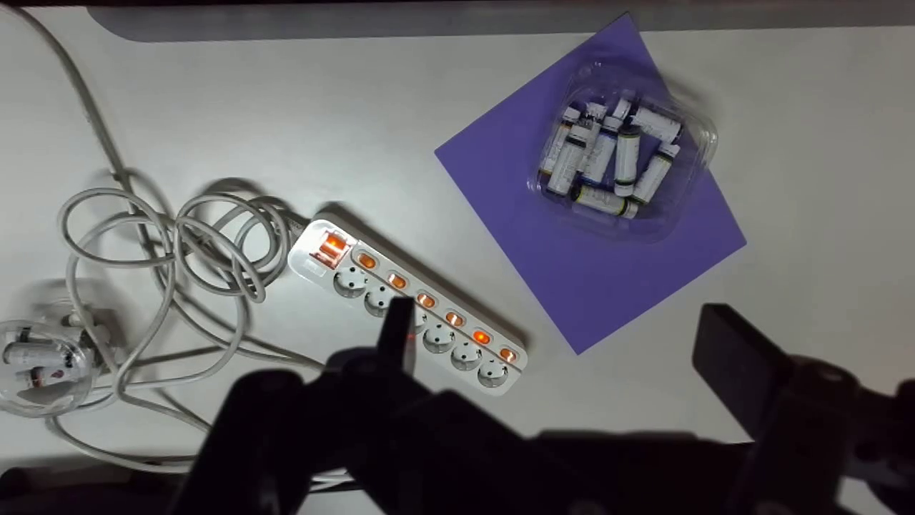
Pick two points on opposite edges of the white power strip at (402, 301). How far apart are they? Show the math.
Physical size ≈ 31.5 cm
Edge pixels: (302, 233), (516, 380)
Size in pixels = √((516 - 302)² + (380 - 233)²) = 260 px
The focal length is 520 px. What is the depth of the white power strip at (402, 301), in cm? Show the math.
Depth = focal length · physical size / size in pixels = 520 · 31.5 / 260 = 63.0 cm
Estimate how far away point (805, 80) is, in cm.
60.6
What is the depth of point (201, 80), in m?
0.548
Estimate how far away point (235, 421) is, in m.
0.096
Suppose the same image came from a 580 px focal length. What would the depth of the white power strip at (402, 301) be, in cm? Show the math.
Depth = focal length · physical size / size in pixels = 580 · 31.5 / 260 = 70.3 cm
